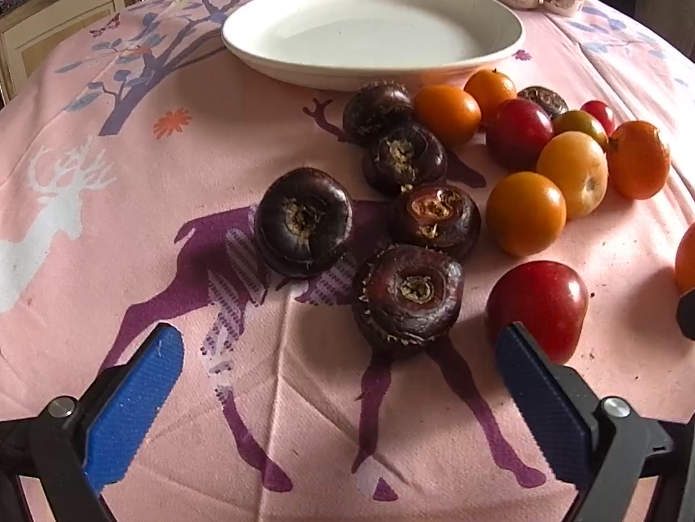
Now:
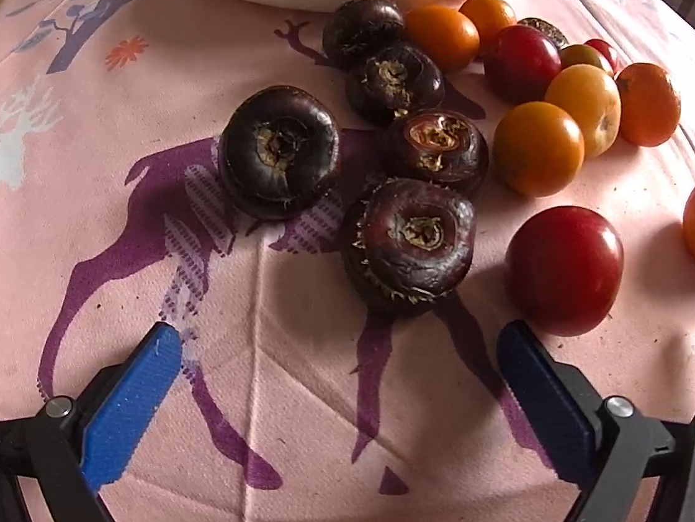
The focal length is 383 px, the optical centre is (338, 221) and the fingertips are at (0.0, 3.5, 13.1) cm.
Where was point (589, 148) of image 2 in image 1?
[574, 209]
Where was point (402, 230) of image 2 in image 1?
[399, 287]
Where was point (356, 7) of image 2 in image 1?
[370, 94]
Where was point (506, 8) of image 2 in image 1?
[506, 81]
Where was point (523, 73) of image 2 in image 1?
[516, 144]
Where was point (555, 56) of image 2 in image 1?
[547, 125]
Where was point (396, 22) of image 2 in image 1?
[404, 105]
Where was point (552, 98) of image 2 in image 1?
[541, 165]
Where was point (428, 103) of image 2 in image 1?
[431, 177]
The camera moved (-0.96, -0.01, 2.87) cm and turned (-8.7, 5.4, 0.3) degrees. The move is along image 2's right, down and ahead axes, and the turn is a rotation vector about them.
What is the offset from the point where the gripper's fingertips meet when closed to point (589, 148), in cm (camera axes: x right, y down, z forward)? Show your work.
Match in image 1: (574, 209)
Lens distortion: too large to triangulate
Depth by eye ≈ 13.9 cm
Right of the camera ≈ 11.0 cm
Down from the camera ≈ -3.2 cm
Offset = (right, down, depth) - fingertips = (11.0, -3.2, 13.9) - (0.0, 3.5, 13.1) = (11.0, -6.7, 0.8) cm
Is that point where the fingertips would close? no
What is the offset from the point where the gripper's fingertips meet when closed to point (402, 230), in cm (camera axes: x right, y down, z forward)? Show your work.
Match in image 1: (399, 287)
Lens distortion: small
Corrected for the turn = (399, 287) rotated by (8.7, -5.4, -0.3) degrees = (362, 228)
Parallax in x = 362 - 402 = -40 px
Pixels from centre = 362 - 338 = 24 px
Depth = (focal length · move right - pixels from centre · move ahead) / parallax = (383 · (-0.96) - 24 · 2.87) / (-40) = (-367.68 - 68.88) / (-40) = -436.56 / (-40) = 10.9 cm
Right of the camera = (x - centre x) · depth / focal length = (402 - 338) · 10.9 / 383 = 1.8 cm
Down from the camera = (y - centre y) · depth / focal length = (230 - 221) · 10.9 / 383 = 0.3 cm
Offset = (right, down, depth) - fingertips = (1.8, 0.3, 10.9) - (0.0, 3.5, 13.1) = (1.8, -3.2, -2.2) cm
Is that point where the fingertips would close? no
